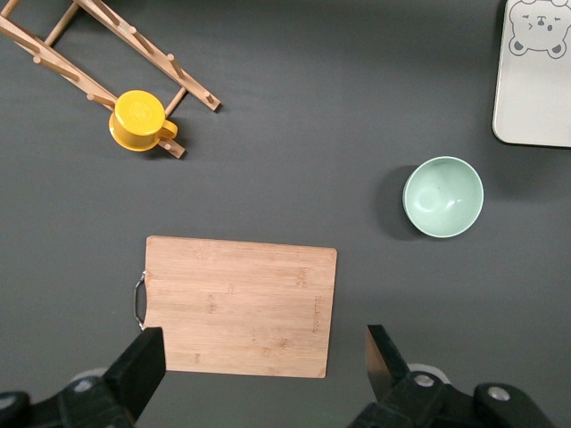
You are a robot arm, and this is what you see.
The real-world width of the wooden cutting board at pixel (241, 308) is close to 0.33 metres.
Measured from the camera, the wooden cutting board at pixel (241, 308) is 0.61 metres away.
